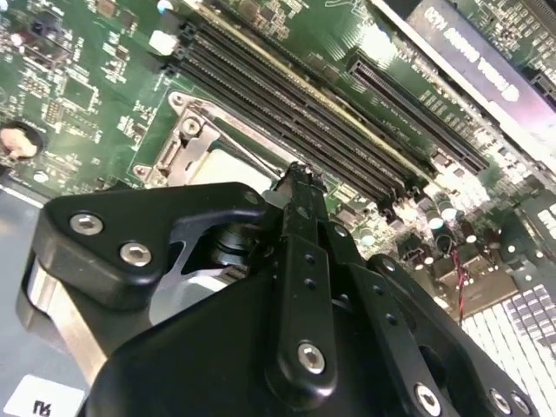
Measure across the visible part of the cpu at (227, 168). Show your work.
Physical span ≈ 3.6 cm
Edges: (200, 165), (264, 174)
Apparent span = sqrt((264 - 200)^2 + (174 - 165)^2) = 65 px
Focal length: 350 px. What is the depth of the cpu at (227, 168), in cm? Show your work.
Distance from the camera = focal length * physical span / apparent span = 350 * 3.6 / 65 = 19.4 cm
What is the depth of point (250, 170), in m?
0.19
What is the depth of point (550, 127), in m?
0.10
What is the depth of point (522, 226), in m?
0.20
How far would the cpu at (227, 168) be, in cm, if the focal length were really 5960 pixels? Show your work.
Distance from the camera = focal length * physical span / apparent span = 5960 * 3.6 / 65 = 330.1 cm
